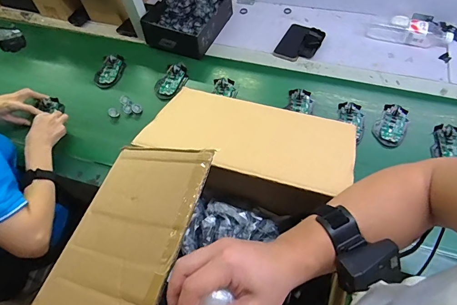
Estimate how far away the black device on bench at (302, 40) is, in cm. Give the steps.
Opposite edges: (273, 54), (325, 33)
Physical size ≈ 16.6 cm
Size in the image = √((325 - 273)² + (54 - 33)²) = 56 px
Focal length ≈ 340 px
Distance = focal length · physical size / size in the image = 340 · 16.6 / 56 = 100.8 cm
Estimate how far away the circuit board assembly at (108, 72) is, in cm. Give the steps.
Opposite edges: (120, 55), (101, 88)
Physical size ≈ 11.1 cm
Size in the image = √((120 - 101)² + (88 - 55)²) = 38 px
Distance = focal length · physical size / size in the image = 340 · 11.1 / 38 = 99.3 cm
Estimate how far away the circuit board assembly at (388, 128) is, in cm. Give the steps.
Opposite edges: (402, 107), (381, 145)
Physical size ≈ 10.5 cm
Size in the image = √((402 - 381)² + (145 - 107)²) = 43 px
Distance = focal length · physical size / size in the image = 340 · 10.5 / 43 = 83.0 cm
